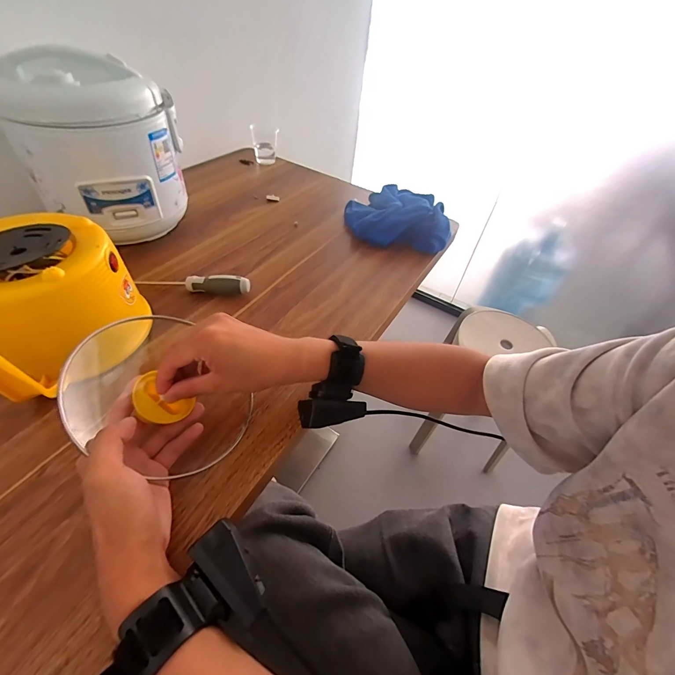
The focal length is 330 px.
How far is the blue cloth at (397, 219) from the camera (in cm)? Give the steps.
Opposite edges: (344, 209), (450, 226)
Physical size ≈ 20.9 cm
Size in the image = √((450 - 344)² + (226 - 209)²) = 107 px
Distance = focal length × physical size / size in the image = 330 × 20.9 / 107 = 64.5 cm
